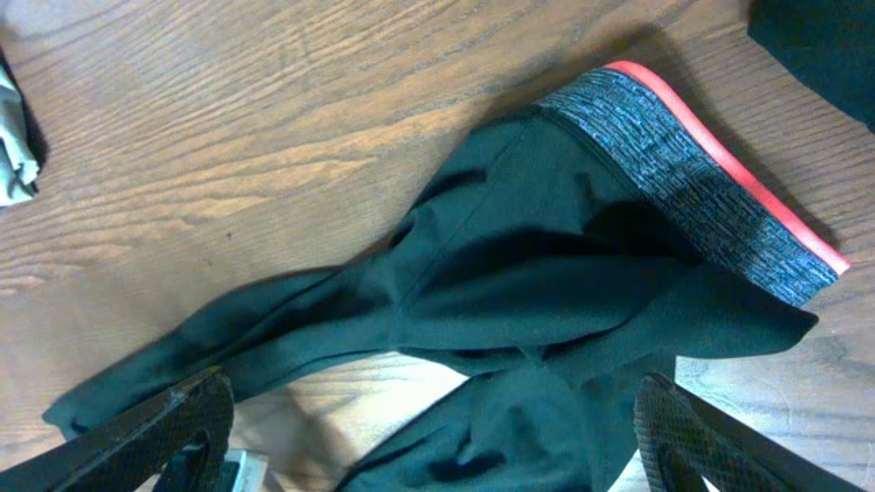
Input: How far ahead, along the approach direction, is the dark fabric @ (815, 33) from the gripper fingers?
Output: 15.7 centimetres
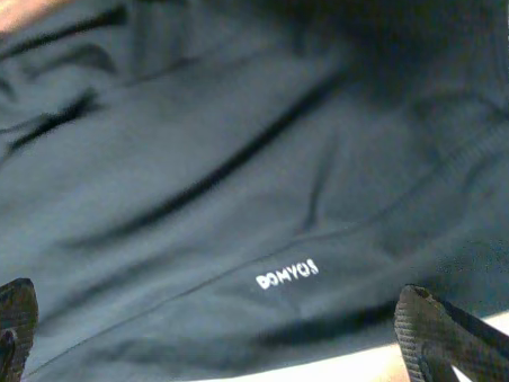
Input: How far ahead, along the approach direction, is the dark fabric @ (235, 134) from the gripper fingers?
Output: 11.2 centimetres
